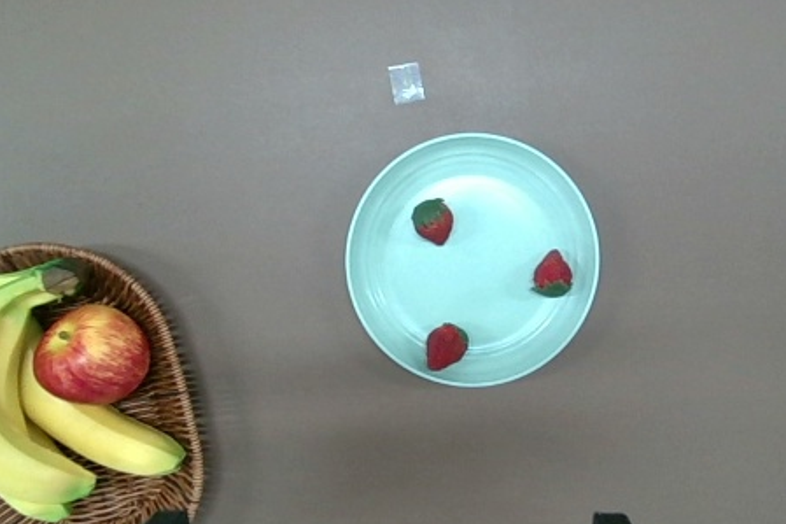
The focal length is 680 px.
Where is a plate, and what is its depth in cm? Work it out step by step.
Pixel: (394, 302)
Opposite edges: (345, 261), (599, 261)
Apparent span = 599 − 345 = 254 px
Actual span ≈ 19.8 cm
Depth = focal length × actual span ÷ apparent span = 680 × 19.8 ÷ 254 = 53.0 cm
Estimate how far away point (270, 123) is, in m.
0.54
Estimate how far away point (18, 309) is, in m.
0.49
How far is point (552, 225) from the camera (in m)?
0.54
